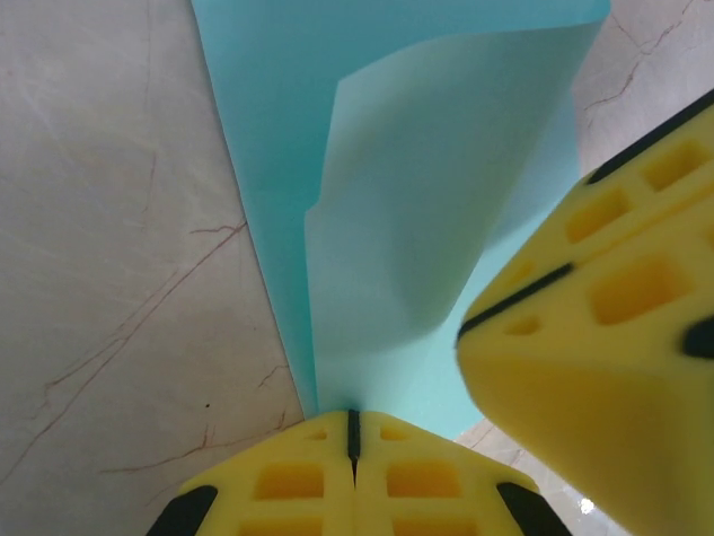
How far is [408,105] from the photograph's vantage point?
94mm

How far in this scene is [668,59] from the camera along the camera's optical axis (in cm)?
14.1

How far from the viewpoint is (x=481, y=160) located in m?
0.105

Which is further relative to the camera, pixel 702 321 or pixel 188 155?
pixel 188 155

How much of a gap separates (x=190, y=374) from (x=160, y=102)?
46mm

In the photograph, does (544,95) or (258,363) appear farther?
(544,95)

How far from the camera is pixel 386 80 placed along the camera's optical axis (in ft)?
0.296

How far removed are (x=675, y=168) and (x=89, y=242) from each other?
0.088 m

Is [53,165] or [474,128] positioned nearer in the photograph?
[53,165]

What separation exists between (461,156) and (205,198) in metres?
0.058

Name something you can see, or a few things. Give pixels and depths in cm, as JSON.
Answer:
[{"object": "paper", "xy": [269, 132], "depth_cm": 7.9}]

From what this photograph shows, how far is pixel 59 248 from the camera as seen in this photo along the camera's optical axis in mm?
65

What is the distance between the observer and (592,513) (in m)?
0.150

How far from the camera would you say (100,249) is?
68mm

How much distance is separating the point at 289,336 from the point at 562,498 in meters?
0.112

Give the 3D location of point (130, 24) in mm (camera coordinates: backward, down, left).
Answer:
(-66, -37, 35)

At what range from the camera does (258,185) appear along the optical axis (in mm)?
79

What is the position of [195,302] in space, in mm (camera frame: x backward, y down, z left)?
(-76, 6, 28)
